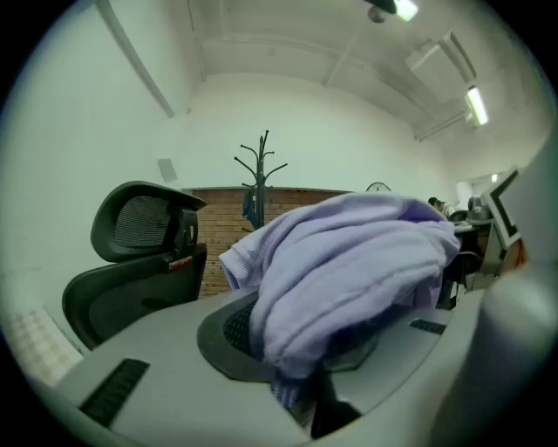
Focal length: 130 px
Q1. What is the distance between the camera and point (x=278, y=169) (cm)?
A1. About 119.4 cm.

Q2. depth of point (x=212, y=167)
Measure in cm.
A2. About 109.6 cm.

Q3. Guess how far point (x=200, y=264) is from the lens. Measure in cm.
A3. About 46.4 cm.

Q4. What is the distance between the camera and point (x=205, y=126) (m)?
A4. About 1.075 m.

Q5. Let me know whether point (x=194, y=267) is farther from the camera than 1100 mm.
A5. No.

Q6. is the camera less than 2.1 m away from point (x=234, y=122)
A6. Yes.

